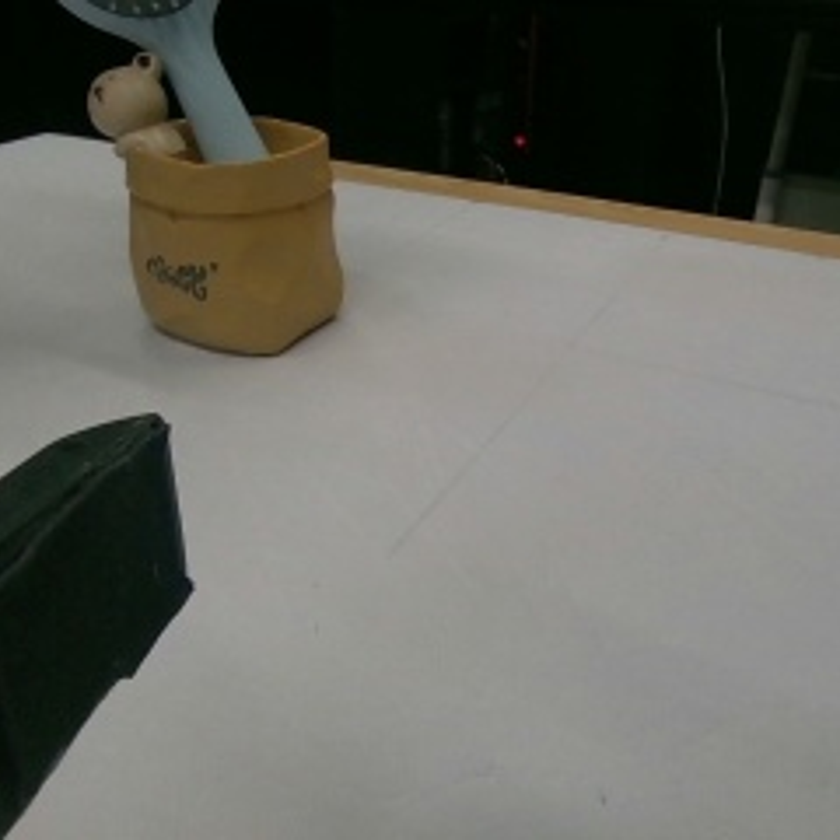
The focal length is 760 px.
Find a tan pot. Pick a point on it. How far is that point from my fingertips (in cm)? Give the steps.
Where the fingertips would meet: pixel (548, 463), depth ≈ 11.2 cm
Tan pot: pixel (236, 260), depth ≈ 27.9 cm
Ahead = object depth - fingertip depth = 27.9 - 11.2 = 16.7 cm
Right of the fingertips ≈ -10.2 cm
Down from the fingertips ≈ -6.5 cm
Distance = √(ahead² + right² + down²) = √(16.7² + (-10.2)² + (-6.5)²) = 20.6 cm
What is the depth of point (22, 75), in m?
1.00
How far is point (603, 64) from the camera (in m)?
1.67
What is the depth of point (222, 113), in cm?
28.4
